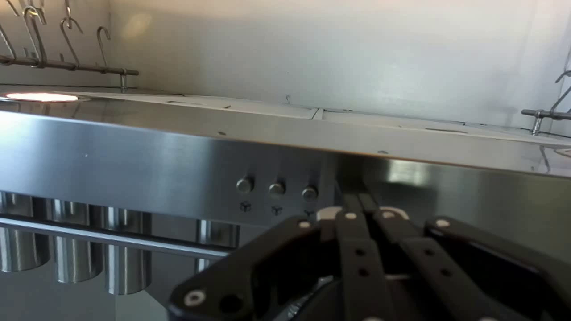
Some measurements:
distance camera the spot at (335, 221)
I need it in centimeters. Approximately 12.6 centimeters.
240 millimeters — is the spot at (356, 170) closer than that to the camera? Yes
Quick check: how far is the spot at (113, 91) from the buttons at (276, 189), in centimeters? About 55.3 centimeters.
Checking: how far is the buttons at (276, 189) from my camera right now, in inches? The camera is 7.3 inches from the buttons at (276, 189).
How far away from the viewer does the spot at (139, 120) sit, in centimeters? It's about 21.6 centimeters away.
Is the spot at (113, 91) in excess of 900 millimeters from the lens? No
